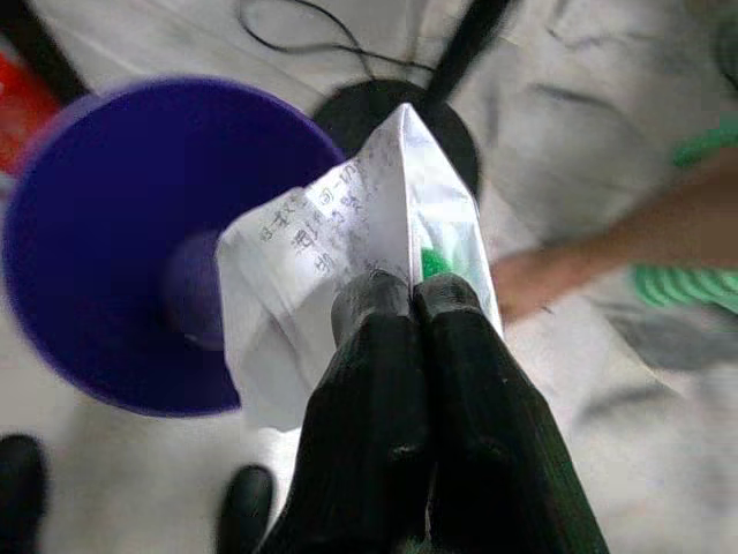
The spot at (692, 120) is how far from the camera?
89.3 cm

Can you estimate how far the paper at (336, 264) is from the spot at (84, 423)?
61.0 cm

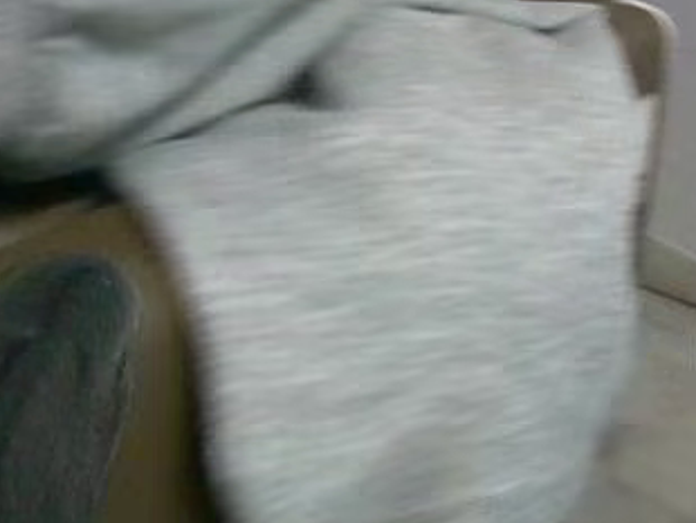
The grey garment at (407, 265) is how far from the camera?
19.5 cm

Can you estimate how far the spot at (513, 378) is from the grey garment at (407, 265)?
3.8 cm

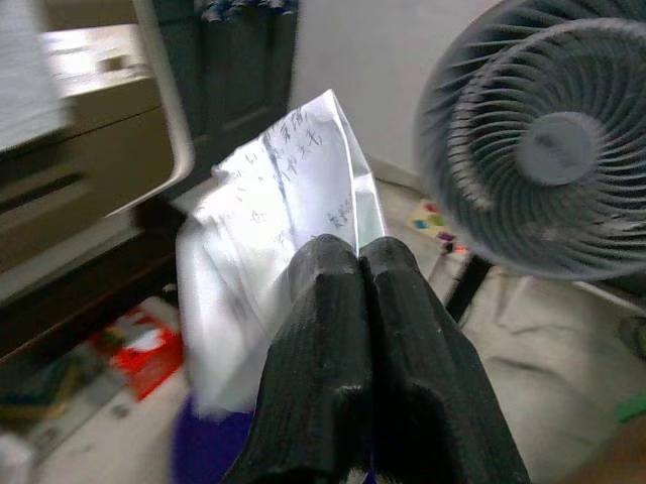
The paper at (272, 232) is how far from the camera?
12.1 cm

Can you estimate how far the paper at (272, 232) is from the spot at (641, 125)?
34.7 cm

